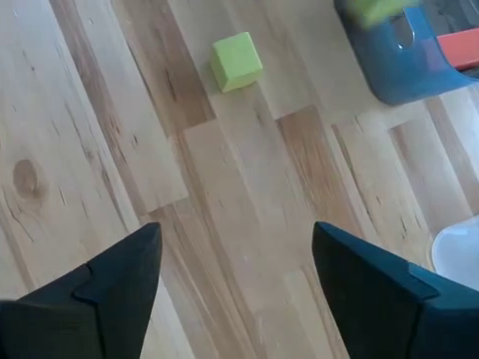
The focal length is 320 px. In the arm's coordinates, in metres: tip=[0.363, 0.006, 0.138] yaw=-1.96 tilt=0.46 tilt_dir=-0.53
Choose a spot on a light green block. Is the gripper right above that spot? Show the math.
Light green block: pixel (236, 63)
Spot straight below the gripper: (210, 221)
Error right in the image: about 0.016 m
Error up in the image: about 0.118 m
Image right, in the arm's axes = (cos(yaw), sin(yaw)) = (cos(-1.96), sin(-1.96)) = (-0.379, -0.925)
Image up, in the arm's axes = (-sin(yaw), cos(yaw)) = (0.925, -0.379)
Move = error right * image right + error up * image up = 0.016 * (-0.379, -0.925) + 0.118 * (0.925, -0.379) = (0.103, -0.060) m
New position = tip + move = (0.363, 0.006) + (0.103, -0.060) = (0.466, -0.054) m
Distance to move = sqrt(0.103^2 + (-0.060)^2) = 0.119 m
Lined up (within 0.02 m)? 0.119 >= 0.02, so no
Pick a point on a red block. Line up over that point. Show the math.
Red block: pixel (466, 45)
Spot straight below the gripper: (210, 221)
Error right in the image: about 0.221 m
Error up in the image: about 0.153 m
Image right, in the arm's axes = (cos(yaw), sin(yaw)) = (cos(-1.96), sin(-1.96)) = (-0.379, -0.925)
Image up, in the arm's axes = (-sin(yaw), cos(yaw)) = (0.925, -0.379)
Move = error right * image right + error up * image up = 0.221 * (-0.379, -0.925) + 0.153 * (0.925, -0.379) = (0.058, -0.262) m
New position = tip + move = (0.363, 0.006) + (0.058, -0.262) = (0.421, -0.256) m
Distance to move = sqrt(0.058^2 + (-0.262)^2) = 0.268 m
Lined up to begin with (within 0.02 m)? 0.268 >= 0.02, so no
